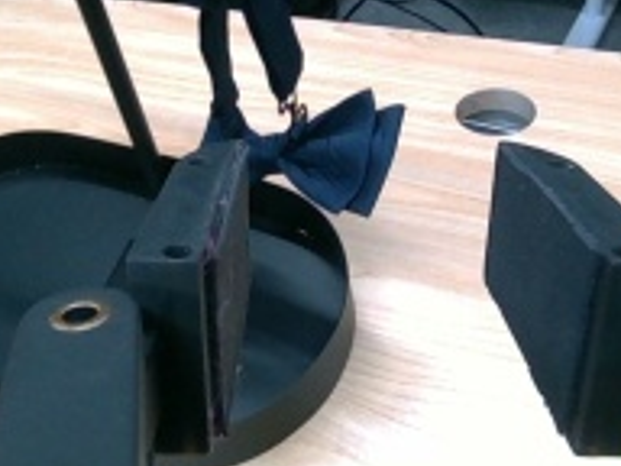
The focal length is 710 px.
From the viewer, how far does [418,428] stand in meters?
0.30

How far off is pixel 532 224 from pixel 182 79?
460 millimetres

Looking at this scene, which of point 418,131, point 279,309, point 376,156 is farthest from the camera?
point 418,131

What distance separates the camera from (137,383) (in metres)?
0.06

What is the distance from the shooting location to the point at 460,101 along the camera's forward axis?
1.484 ft

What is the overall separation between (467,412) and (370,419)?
4.1cm

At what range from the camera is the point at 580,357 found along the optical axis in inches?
3.09

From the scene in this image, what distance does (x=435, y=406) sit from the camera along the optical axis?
0.30 meters

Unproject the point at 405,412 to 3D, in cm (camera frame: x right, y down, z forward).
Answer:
(4.1, 7.5, 30.5)

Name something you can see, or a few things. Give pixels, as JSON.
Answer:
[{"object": "bow tie", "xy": [331, 150]}]

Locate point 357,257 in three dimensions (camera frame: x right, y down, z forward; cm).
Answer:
(2.5, 1.2, 37.1)

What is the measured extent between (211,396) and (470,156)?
13.98 inches

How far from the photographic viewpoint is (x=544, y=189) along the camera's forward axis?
8.7cm

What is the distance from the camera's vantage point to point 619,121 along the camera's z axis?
41.5 cm

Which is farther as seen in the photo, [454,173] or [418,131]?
[418,131]

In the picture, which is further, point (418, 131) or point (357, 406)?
point (418, 131)

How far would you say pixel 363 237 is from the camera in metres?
0.38

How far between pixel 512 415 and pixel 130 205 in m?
0.24
